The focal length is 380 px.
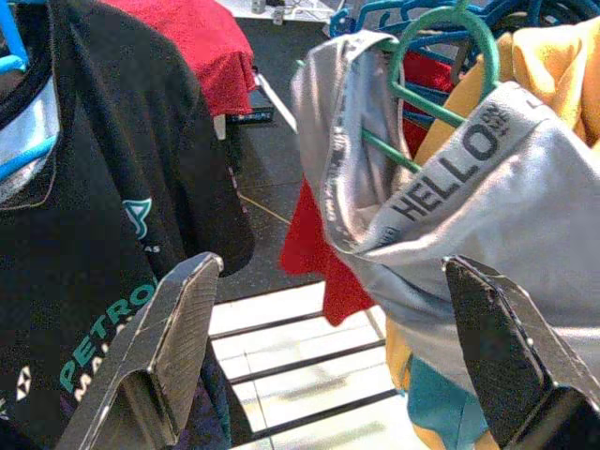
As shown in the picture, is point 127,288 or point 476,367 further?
point 127,288

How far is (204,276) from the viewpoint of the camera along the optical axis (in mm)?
98

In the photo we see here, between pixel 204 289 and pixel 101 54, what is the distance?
0.824 feet

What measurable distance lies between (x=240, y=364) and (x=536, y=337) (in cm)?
88.3

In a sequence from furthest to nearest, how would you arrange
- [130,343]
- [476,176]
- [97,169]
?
[97,169]
[476,176]
[130,343]

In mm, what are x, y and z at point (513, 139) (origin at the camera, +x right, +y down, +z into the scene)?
(104, -42, 187)

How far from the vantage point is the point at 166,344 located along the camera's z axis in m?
0.075

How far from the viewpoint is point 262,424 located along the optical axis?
832 mm

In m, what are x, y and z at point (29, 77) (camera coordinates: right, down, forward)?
(-0.175, -0.094, 0.243)

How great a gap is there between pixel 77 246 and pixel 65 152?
76mm

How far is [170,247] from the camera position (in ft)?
1.216

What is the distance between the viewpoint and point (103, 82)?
269 mm

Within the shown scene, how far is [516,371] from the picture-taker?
0.246 feet

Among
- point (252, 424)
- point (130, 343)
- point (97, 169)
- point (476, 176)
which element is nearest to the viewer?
point (130, 343)

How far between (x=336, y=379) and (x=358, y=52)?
2.652 feet

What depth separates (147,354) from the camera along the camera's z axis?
0.072 m

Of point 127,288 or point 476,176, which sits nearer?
point 476,176

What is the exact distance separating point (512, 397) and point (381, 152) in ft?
0.775

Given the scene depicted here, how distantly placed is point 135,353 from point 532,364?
0.074 m

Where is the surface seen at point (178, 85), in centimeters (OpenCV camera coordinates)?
(-10.7, -11.9, 32.5)

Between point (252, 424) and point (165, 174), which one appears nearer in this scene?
point (165, 174)

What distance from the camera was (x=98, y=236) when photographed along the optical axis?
303 mm

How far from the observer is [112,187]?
0.964 ft
